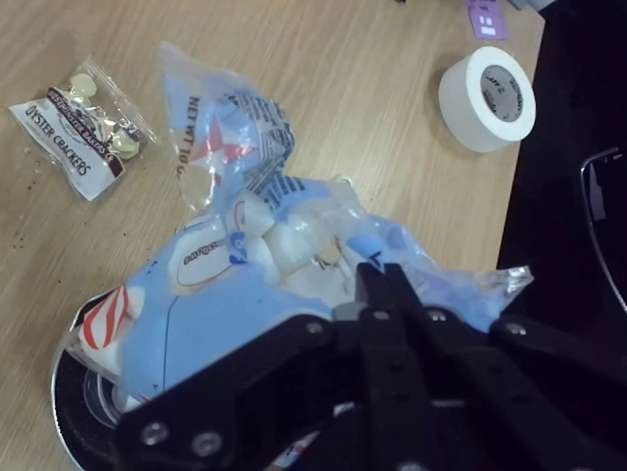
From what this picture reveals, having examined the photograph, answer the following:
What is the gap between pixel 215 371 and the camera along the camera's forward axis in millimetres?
102

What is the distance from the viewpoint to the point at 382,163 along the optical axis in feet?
1.937

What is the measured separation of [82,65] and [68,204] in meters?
0.130

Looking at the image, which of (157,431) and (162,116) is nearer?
(157,431)

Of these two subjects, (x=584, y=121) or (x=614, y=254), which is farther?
(x=584, y=121)

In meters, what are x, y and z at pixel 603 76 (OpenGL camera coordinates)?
(1.232, 0.679, -2.091)

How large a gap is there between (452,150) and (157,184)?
401 mm

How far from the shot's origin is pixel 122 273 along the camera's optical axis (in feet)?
1.370

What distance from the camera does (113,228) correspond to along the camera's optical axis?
16.53 inches

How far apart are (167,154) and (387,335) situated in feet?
1.270

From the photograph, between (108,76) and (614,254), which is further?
(614,254)

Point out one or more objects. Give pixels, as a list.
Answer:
- bag (231, 307)

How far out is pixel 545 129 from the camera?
191.0cm

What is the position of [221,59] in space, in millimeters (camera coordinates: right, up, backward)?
(-97, 185, -502)

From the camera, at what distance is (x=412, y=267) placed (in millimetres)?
168

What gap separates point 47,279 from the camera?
1.269 feet

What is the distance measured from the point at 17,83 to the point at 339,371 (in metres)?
0.409

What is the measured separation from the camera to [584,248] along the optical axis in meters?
1.611
